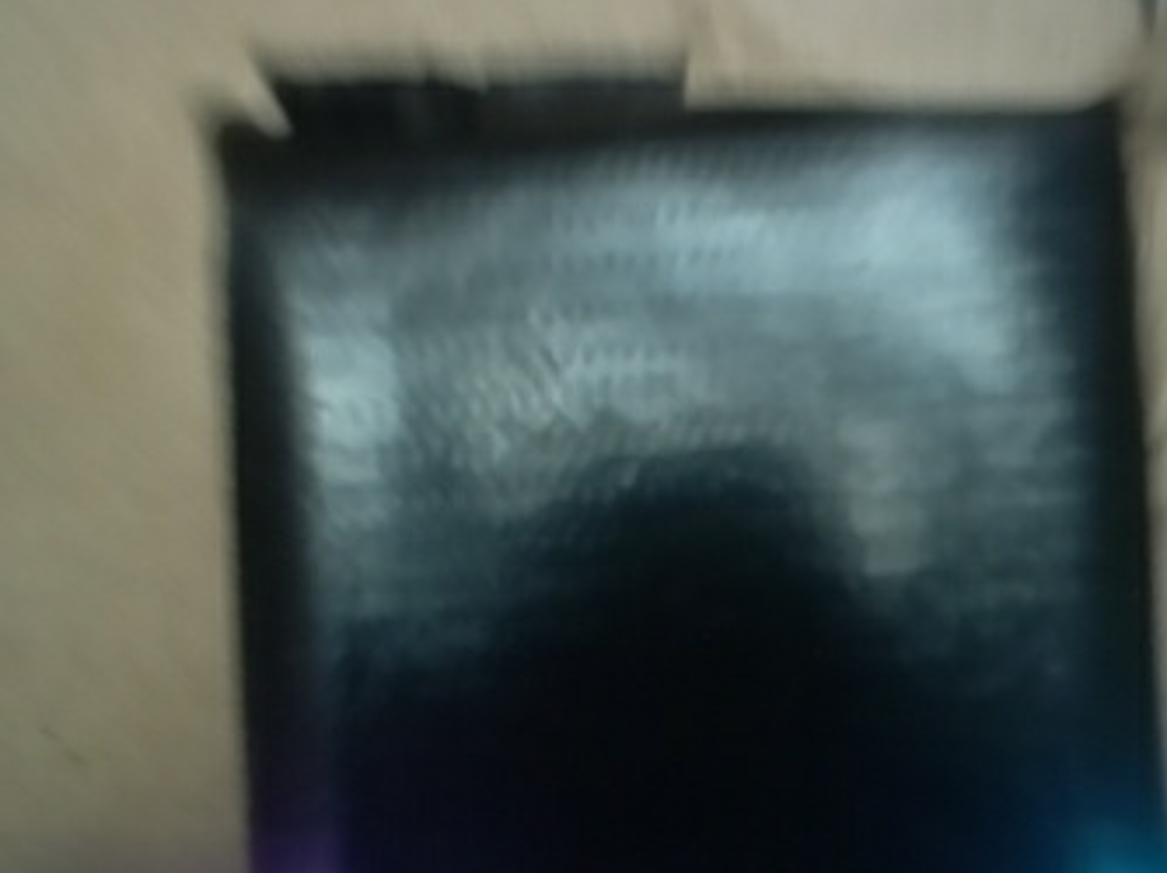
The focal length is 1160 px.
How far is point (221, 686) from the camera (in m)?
0.081
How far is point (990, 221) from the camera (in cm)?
7.3
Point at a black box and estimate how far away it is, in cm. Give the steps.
Pixel: (686, 609)
Opposite edges: (241, 623), (1148, 583)
Size in pixels = sqrt((1148 - 241)^2 + (623 - 583)^2) = 908 px
True size ≈ 6.1 cm
Depth = focal length * true size / size in pixels = 1160 * 6.1 / 908 = 7.8 cm
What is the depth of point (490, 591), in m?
0.077
